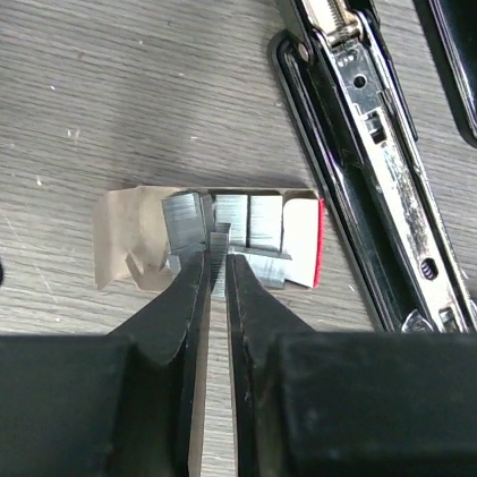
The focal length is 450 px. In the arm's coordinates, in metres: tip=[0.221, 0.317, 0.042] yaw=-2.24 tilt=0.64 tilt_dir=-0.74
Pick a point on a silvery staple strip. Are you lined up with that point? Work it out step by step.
Silvery staple strip: pixel (265, 207)
Where the gripper would land if lowered straight down: (217, 252)
Error right in the image ≈ 0.018 m
Error up in the image ≈ 0.014 m
Image right, in the arm's axes = (cos(yaw), sin(yaw)) = (cos(-2.24), sin(-2.24)) = (-0.620, -0.784)
Image up, in the arm's axes = (-sin(yaw), cos(yaw)) = (0.784, -0.620)
Move = error right * image right + error up * image up = 0.018 * (-0.620, -0.784) + 0.014 * (0.784, -0.620) = (0.000, -0.023) m
Goal = tip + move = (0.221, 0.317) + (0.000, -0.023) = (0.221, 0.294) m
Distance to move = sqrt(0.000^2 + (-0.023)^2) = 0.023 m
Lined up (within 0.02 m)? 0.023 >= 0.02, so no
